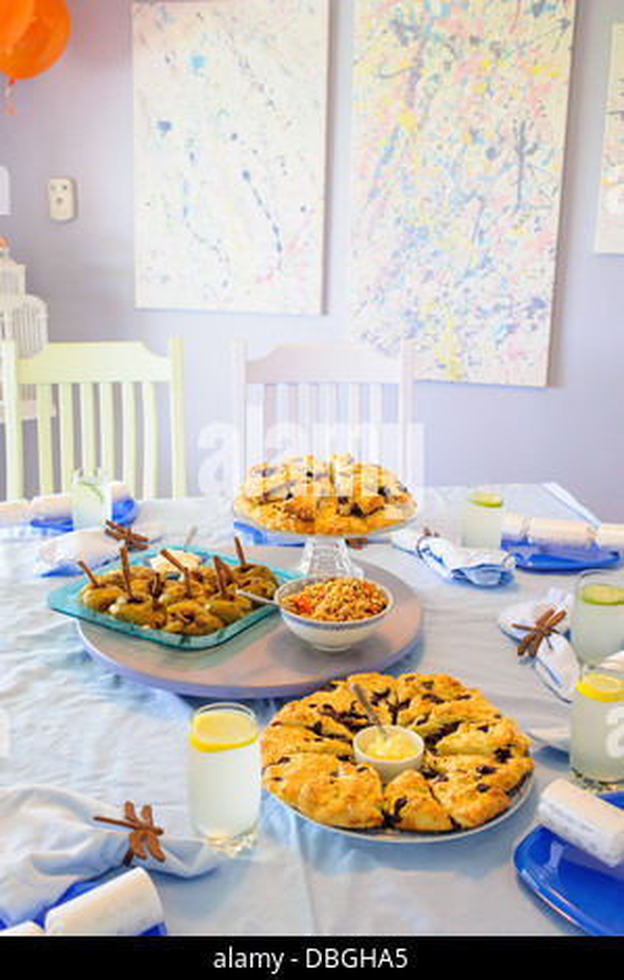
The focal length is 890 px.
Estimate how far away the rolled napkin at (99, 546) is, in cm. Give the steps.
Opposite edges: (35, 561), (162, 534)
True span ≈ 20.8 cm
Span in the image = √((162 − 35)² + (561 − 534)²) = 130 px
Distance = focal length × true span / span in the image = 890 × 20.8 / 130 = 142.4 cm
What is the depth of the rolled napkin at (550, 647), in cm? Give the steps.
Opposite edges: (564, 591), (564, 702)
True span ≈ 14.3 cm
Span in the image = 702 − 591 = 111 px
Distance = focal length × true span / span in the image = 890 × 14.3 / 111 = 114.7 cm
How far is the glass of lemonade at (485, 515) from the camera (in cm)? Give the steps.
Opposite edges: (485, 487), (480, 549)
True span ≈ 10.8 cm
Span in the image = √((485 − 480)² + (549 − 487)²) = 62 px
Distance = focal length × true span / span in the image = 890 × 10.8 / 62 = 155.0 cm
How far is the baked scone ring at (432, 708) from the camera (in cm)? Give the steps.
Opposite edges: (262, 754), (532, 755)
True span ≈ 25.6 cm
Span in the image = √((532 − 262)² + (755 − 754)²) = 270 px
Distance = focal length × true span / span in the image = 890 × 25.6 / 270 = 84.4 cm
